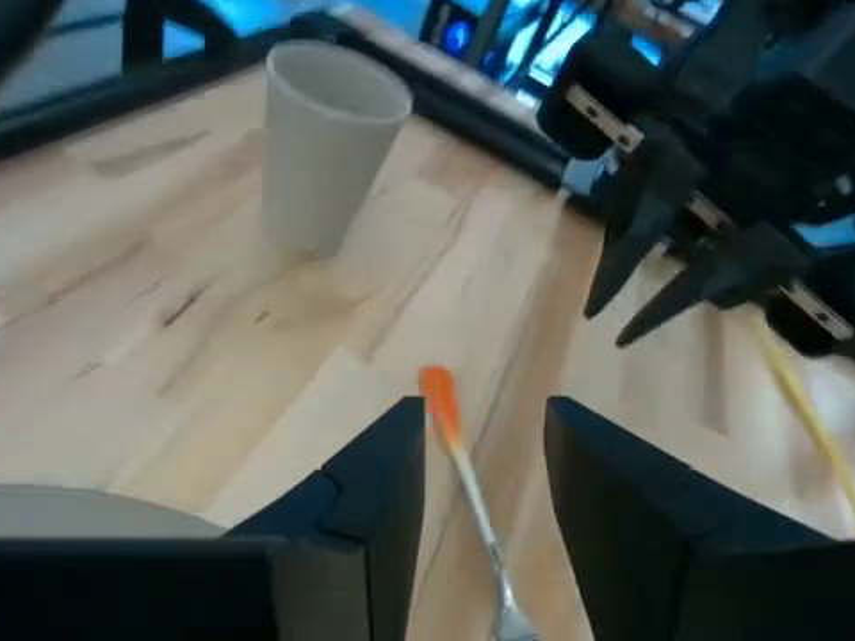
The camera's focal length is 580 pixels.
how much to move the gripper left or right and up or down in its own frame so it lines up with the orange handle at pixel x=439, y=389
1.0 centimetres to the left, 9.7 centimetres down
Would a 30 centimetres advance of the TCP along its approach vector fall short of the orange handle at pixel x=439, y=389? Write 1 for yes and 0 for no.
0
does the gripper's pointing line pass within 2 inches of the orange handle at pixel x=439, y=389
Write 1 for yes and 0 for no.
0
